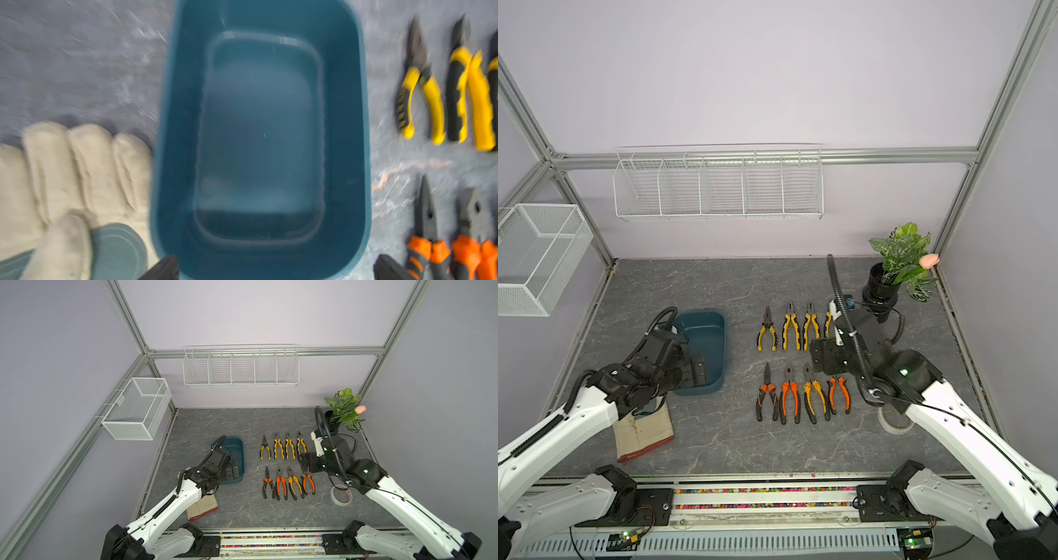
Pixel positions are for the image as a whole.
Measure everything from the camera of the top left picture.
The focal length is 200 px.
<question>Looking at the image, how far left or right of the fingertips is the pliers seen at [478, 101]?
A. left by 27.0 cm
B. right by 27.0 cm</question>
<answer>B</answer>
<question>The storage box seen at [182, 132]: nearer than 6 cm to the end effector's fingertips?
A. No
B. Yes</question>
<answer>A</answer>
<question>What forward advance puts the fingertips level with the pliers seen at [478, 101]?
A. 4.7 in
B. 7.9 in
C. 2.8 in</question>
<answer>B</answer>
